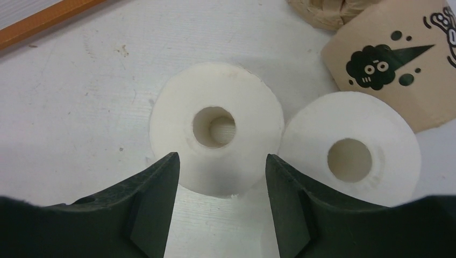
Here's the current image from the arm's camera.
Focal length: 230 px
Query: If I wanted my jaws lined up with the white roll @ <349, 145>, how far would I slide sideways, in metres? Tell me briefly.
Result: Approximately 0.104 m to the right.
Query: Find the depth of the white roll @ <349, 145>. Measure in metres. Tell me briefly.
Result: The depth is 0.191 m.
